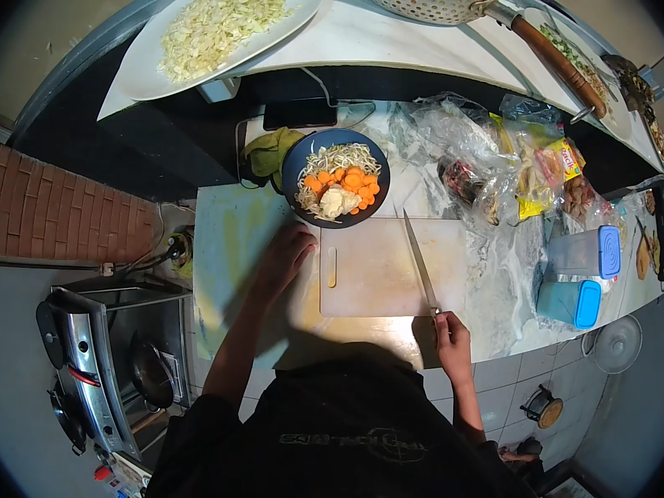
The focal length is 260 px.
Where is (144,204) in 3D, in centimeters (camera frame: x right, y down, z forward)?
(-110.9, -25.9, 119.8)

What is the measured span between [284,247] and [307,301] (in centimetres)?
12.3

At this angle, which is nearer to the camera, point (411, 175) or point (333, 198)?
point (333, 198)

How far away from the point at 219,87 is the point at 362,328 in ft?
1.62

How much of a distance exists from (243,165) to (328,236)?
23.0 centimetres

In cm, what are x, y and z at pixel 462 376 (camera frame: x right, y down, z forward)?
(21.0, 20.6, 33.8)

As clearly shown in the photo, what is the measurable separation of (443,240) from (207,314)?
1.704 ft

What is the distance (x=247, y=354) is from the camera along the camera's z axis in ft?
1.28

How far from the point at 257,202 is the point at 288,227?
0.11 metres

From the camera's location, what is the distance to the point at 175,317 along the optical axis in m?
1.25

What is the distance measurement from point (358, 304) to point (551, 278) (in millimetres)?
504

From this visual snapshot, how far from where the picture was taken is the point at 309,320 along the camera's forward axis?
1.617 feet

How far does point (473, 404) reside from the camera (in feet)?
1.06

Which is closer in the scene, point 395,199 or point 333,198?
point 333,198

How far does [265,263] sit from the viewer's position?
0.44 m

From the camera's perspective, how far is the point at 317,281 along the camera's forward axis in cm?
49.4

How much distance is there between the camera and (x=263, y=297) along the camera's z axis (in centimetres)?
42.6

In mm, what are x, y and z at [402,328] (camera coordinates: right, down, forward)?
(138, 157, 474)

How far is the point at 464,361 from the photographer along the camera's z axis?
1.144ft

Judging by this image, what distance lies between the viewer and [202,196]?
0.52 metres
